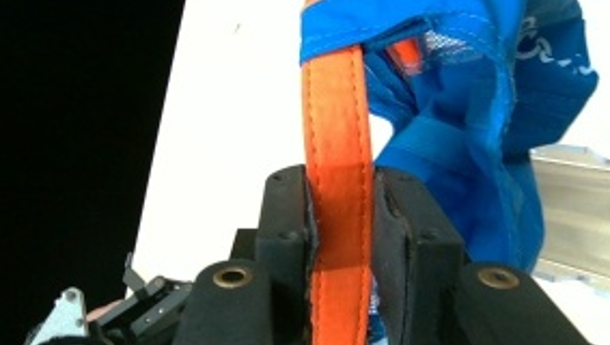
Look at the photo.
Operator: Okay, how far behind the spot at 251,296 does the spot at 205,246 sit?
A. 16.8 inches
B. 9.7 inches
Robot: A
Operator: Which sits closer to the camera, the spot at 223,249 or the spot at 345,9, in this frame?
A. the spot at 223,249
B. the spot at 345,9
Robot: B
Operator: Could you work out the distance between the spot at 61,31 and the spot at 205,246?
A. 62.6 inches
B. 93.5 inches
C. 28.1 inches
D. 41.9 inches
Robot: C
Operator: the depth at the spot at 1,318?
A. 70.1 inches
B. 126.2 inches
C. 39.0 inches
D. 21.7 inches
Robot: C
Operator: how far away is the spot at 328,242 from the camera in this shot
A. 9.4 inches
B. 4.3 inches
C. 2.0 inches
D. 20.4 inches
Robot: B
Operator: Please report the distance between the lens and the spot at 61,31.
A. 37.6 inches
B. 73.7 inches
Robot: A
